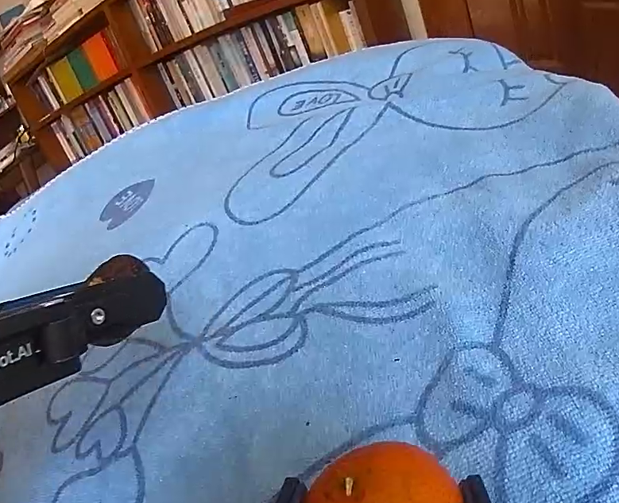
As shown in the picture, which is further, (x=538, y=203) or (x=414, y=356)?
(x=538, y=203)

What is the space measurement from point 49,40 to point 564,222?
1.971m

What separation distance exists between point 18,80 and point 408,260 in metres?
2.258

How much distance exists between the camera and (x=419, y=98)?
364 millimetres

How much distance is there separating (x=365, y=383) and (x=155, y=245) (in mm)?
214

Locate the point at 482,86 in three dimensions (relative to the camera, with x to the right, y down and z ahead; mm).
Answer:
(120, -127, 332)

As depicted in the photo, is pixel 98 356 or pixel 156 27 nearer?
pixel 98 356

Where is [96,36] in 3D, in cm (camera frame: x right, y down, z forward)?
(-80.8, -84.1, 160.0)

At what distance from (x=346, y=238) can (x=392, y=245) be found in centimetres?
2.9

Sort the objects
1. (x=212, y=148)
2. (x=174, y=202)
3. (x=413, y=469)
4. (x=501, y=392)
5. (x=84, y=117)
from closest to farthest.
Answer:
(x=413, y=469), (x=501, y=392), (x=174, y=202), (x=212, y=148), (x=84, y=117)

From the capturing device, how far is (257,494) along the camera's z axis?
0.150 meters

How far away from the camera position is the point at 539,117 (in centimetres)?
27.1

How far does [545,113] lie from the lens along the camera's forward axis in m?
0.269

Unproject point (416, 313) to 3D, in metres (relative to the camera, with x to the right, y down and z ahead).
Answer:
(0.042, 0.024, 0.189)

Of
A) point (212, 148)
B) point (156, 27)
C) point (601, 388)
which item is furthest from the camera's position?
point (156, 27)

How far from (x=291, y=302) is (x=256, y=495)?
97 millimetres

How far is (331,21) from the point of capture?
3.901 feet

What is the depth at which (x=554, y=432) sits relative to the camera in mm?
118

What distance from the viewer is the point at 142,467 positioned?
18.1cm

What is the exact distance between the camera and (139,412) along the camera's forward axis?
0.209 m

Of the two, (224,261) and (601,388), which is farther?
(224,261)

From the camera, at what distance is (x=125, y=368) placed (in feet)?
0.787

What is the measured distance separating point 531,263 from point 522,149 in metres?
0.109
